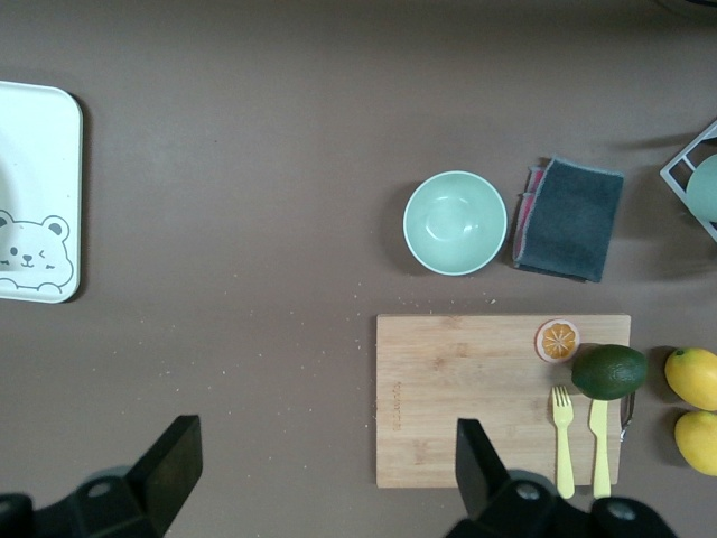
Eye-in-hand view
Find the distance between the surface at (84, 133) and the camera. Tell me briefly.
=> Approximately 21.0 inches.
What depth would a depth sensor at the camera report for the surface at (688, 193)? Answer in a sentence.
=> The depth is 19.4 inches.
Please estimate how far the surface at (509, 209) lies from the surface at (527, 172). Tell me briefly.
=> Looks like 2.0 inches.
